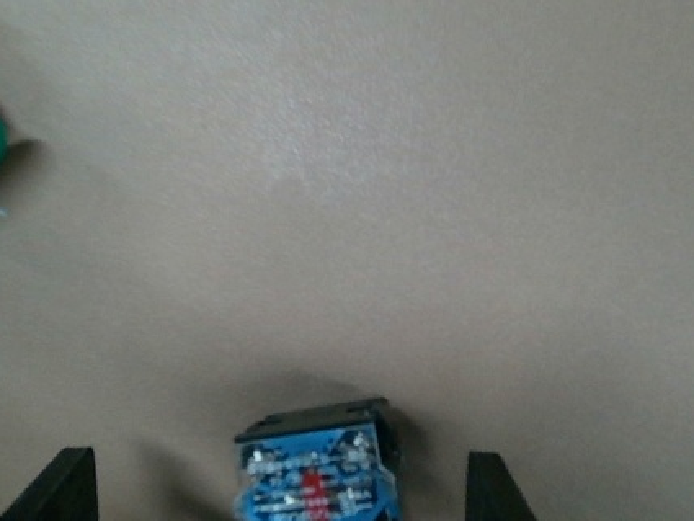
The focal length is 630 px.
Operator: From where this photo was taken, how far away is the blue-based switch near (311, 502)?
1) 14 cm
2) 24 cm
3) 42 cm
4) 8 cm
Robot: 1
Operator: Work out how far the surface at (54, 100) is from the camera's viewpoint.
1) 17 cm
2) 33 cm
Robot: 1
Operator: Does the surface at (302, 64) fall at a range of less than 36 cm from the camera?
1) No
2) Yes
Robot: 2
